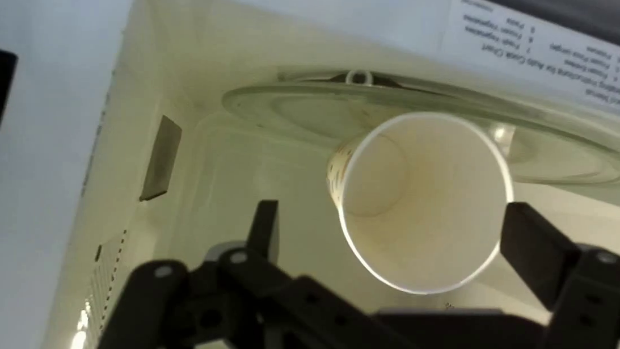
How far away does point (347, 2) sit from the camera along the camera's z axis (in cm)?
15.1

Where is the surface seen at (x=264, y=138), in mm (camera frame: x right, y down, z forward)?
(-50, -40, 456)

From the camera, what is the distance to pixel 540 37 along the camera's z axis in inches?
6.60

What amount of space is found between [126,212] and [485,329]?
0.176 m

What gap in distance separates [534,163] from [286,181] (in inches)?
9.85

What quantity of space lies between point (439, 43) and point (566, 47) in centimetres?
5.7

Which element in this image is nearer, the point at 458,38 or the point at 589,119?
the point at 458,38

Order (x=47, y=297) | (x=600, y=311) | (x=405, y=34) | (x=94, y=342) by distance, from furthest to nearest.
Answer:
(x=94, y=342)
(x=405, y=34)
(x=47, y=297)
(x=600, y=311)

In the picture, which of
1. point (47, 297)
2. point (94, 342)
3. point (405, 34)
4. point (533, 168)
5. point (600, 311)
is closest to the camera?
point (600, 311)

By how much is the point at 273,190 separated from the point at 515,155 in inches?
9.91

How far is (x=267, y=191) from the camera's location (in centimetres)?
45.9

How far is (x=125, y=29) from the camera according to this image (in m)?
0.137

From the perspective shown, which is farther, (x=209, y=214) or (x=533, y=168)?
(x=209, y=214)

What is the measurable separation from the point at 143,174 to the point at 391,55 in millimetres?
147

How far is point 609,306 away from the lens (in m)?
0.088

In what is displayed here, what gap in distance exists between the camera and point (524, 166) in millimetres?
320

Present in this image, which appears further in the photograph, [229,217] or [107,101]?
[229,217]

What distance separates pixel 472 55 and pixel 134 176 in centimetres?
16.4

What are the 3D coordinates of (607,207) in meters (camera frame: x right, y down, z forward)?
(0.224, 0.025, 0.313)

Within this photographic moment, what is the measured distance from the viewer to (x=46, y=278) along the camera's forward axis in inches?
5.23

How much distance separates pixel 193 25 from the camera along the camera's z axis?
6.72 inches

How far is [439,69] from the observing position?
0.167 m

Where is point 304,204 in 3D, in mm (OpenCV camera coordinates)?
(-6, 33, 469)
